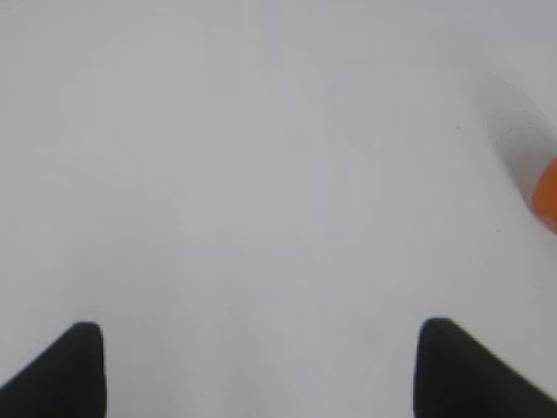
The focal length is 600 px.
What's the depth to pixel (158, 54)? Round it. About 22in.
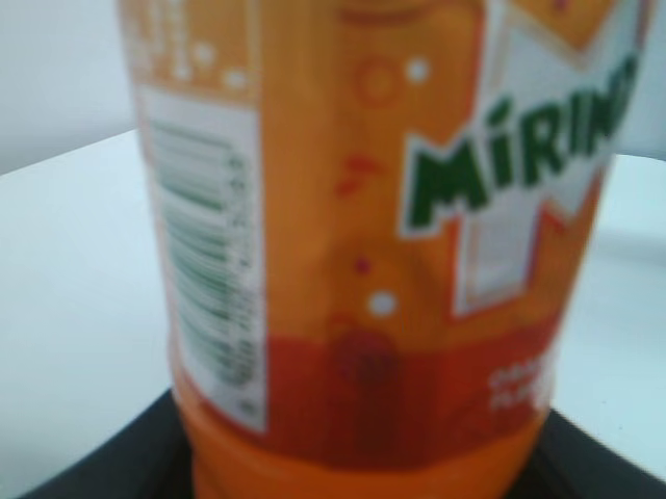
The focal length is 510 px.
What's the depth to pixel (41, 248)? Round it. About 12in.
